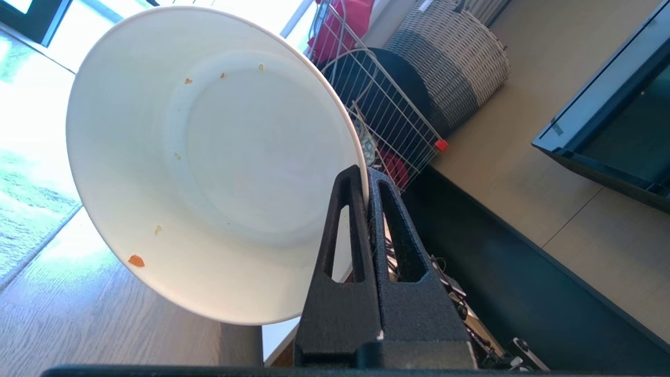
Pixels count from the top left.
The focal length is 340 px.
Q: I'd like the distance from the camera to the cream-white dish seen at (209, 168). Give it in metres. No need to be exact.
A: Looks like 0.16m.
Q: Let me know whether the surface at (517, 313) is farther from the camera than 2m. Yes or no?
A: no
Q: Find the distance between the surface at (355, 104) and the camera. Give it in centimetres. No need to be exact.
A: 101cm or so.
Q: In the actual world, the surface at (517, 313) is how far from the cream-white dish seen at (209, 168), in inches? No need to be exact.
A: It's about 33in.
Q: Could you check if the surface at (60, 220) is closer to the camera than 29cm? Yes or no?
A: no
